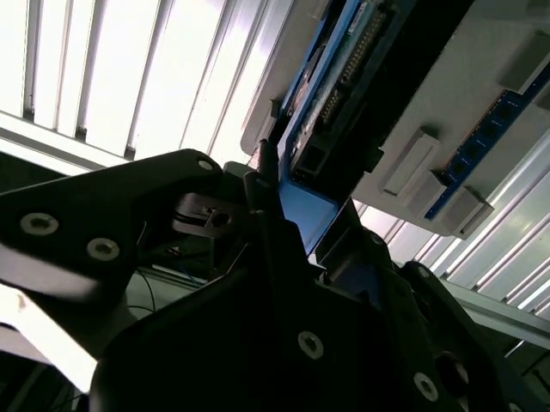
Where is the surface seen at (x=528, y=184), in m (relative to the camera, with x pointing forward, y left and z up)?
(0.282, -0.214, 0.017)

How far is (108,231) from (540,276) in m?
0.407

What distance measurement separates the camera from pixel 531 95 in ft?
0.712

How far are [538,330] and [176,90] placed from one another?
1.480 feet

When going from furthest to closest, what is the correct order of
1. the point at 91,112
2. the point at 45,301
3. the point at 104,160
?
the point at 104,160
the point at 91,112
the point at 45,301

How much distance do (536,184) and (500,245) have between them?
0.212 ft

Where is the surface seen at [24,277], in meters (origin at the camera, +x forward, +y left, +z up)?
(0.062, 0.046, -0.013)

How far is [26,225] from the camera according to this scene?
0.207 feet

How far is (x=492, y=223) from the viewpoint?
0.303m

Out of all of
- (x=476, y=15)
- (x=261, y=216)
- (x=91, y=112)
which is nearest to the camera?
(x=261, y=216)

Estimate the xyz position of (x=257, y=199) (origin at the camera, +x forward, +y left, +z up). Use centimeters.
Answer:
(10.3, 0.5, 0.1)

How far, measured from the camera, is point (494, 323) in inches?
14.57

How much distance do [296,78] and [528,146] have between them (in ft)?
0.619

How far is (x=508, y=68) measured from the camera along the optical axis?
0.746ft

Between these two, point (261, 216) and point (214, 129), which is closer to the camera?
point (261, 216)

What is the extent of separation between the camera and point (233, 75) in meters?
0.243

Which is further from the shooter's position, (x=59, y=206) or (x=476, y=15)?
(x=476, y=15)

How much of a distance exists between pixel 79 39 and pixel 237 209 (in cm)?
21.0

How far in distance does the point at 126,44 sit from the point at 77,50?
3.6 centimetres

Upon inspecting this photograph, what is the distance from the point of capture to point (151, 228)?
0.308 feet

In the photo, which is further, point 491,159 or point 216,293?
point 491,159

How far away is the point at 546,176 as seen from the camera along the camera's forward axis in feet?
0.913

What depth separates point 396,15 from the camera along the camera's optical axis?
0.307 feet
